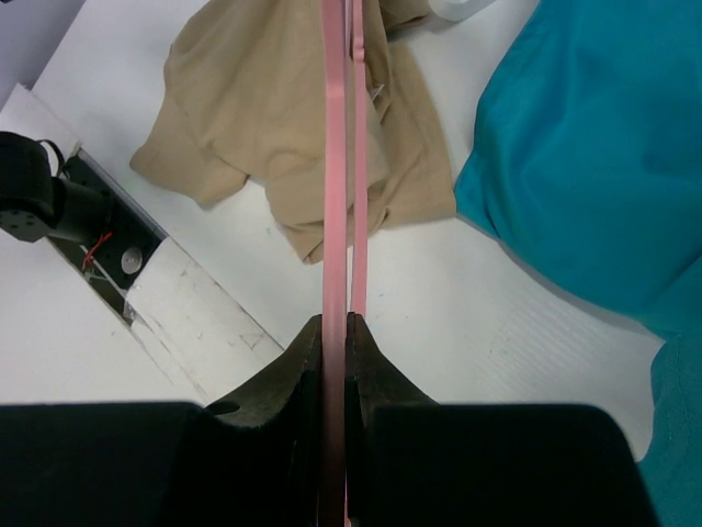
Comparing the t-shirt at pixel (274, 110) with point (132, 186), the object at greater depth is point (132, 186).
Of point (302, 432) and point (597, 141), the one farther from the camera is point (597, 141).
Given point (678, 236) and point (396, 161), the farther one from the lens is point (396, 161).
